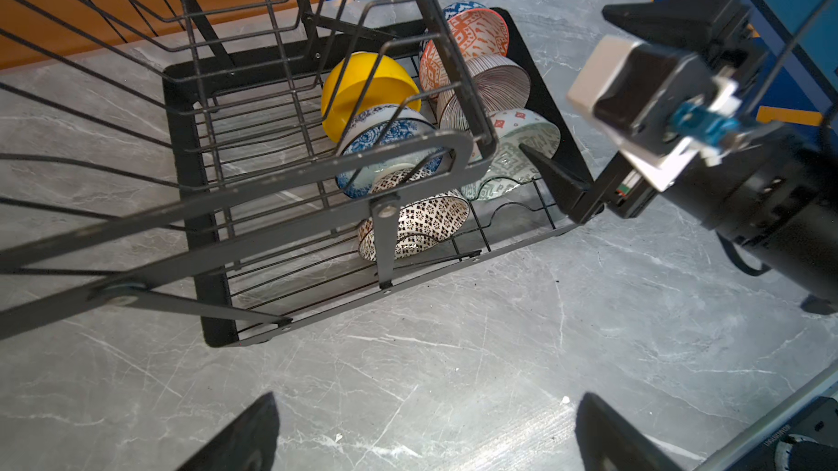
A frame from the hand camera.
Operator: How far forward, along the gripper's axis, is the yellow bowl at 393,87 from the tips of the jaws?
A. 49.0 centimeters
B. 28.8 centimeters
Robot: B. 28.8 centimeters
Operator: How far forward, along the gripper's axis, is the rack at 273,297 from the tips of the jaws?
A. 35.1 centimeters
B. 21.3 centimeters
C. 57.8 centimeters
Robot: B. 21.3 centimeters
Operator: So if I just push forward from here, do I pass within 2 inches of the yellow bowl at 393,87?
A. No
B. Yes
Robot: A. No
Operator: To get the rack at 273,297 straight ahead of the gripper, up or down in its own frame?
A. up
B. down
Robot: B. down
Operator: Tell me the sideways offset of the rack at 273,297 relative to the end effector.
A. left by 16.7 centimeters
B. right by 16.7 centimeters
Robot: A. left by 16.7 centimeters
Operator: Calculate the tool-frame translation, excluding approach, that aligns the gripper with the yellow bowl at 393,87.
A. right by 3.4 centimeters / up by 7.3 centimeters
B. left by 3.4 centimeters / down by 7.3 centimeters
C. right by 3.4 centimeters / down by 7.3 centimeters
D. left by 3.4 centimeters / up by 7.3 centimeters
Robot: D. left by 3.4 centimeters / up by 7.3 centimeters
